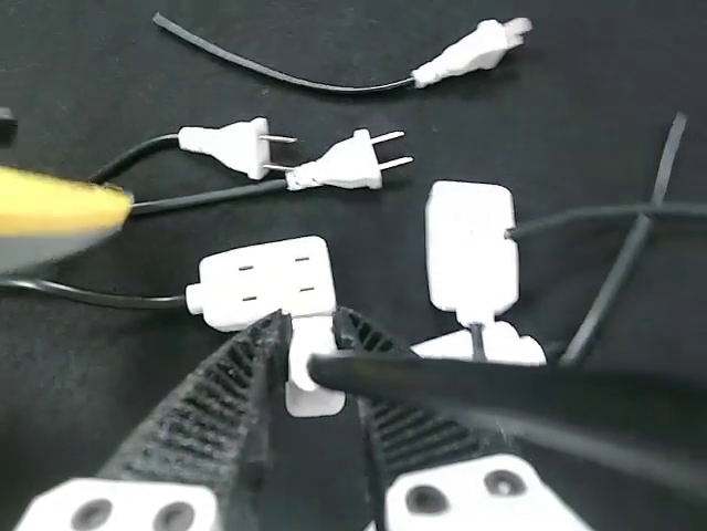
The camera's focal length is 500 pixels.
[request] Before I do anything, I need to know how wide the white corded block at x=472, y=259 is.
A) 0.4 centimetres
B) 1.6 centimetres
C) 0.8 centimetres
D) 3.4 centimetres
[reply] D)
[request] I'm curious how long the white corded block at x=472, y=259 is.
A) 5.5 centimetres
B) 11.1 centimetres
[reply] A)
